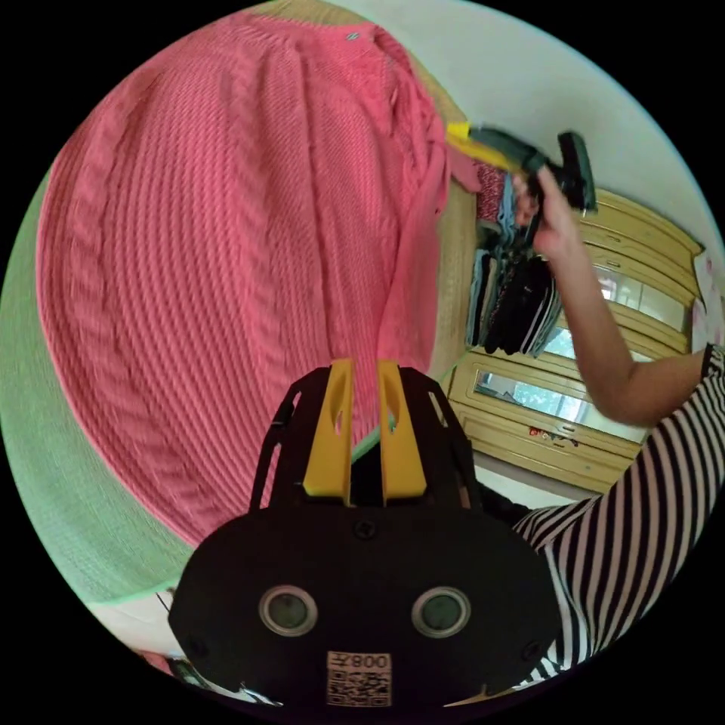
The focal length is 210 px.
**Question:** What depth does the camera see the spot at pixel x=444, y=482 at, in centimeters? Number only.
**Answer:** 6.3

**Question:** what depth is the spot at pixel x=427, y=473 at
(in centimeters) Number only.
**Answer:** 6.7

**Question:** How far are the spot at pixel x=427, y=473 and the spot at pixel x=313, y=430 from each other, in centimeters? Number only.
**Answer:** 4.6

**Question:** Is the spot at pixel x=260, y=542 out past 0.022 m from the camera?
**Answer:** yes

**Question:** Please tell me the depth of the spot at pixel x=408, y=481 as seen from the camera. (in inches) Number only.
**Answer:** 2.5

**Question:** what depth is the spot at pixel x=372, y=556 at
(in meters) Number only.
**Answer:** 0.041

